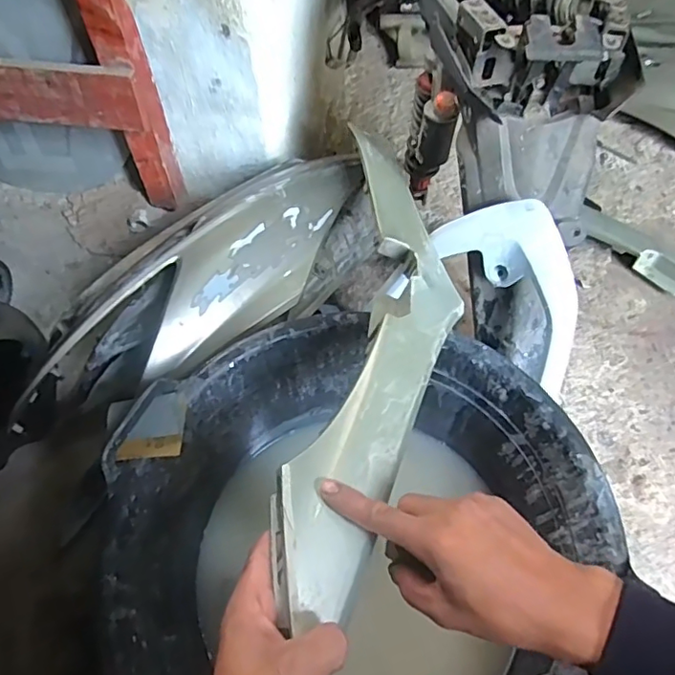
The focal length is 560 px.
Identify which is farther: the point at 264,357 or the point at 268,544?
the point at 264,357

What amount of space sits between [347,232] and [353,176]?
0.294 feet

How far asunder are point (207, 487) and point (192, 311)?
0.702 feet

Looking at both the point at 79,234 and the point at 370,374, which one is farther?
the point at 79,234

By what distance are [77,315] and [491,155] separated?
55.6 centimetres

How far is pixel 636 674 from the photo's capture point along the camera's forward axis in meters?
0.296

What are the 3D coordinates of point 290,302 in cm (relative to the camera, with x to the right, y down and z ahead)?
(-6.3, -4.6, 74.4)

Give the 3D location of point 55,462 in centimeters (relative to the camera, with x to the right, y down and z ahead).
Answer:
(-38.9, 17.2, 77.4)

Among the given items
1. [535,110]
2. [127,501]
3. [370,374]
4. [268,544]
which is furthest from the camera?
[535,110]

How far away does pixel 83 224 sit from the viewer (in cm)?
102.2

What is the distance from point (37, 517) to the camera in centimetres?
73.9

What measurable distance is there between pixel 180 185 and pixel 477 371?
0.634 meters

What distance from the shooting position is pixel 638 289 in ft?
3.179

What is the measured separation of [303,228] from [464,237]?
0.719 feet

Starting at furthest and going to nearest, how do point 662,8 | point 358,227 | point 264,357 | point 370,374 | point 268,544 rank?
point 662,8
point 358,227
point 264,357
point 370,374
point 268,544

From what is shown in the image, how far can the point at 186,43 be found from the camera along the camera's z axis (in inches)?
31.66

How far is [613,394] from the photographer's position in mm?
858

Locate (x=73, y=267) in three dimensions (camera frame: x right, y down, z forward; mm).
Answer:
(-470, -125, 995)

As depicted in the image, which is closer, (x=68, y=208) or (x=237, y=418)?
(x=237, y=418)

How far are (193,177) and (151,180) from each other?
8.3cm

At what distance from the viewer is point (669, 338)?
0.913 m

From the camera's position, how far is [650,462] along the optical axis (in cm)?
79.9

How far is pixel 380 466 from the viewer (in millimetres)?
416
